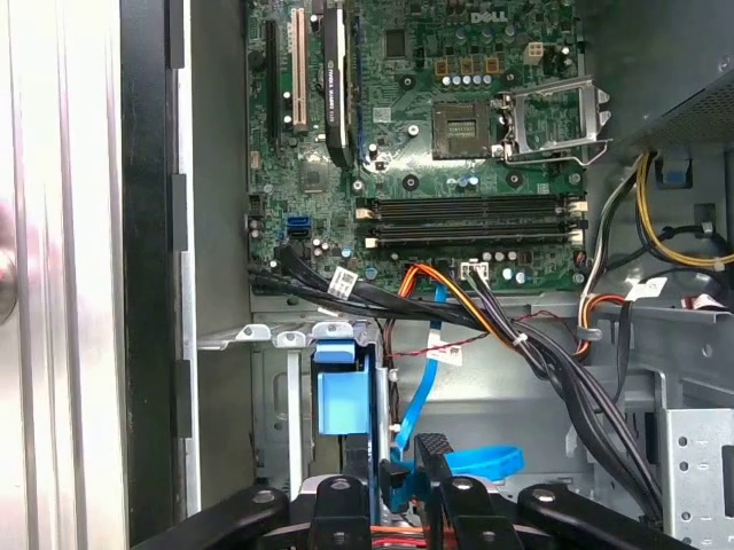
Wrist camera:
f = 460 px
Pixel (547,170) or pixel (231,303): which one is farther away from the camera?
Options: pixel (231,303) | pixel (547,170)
pixel (547,170)
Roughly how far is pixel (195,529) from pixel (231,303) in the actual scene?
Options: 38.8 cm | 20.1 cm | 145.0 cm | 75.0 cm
20.1 cm
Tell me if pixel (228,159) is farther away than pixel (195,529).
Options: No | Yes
Yes
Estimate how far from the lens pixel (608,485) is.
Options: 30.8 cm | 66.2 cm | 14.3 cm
30.8 cm
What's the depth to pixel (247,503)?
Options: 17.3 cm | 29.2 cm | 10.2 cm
10.2 cm
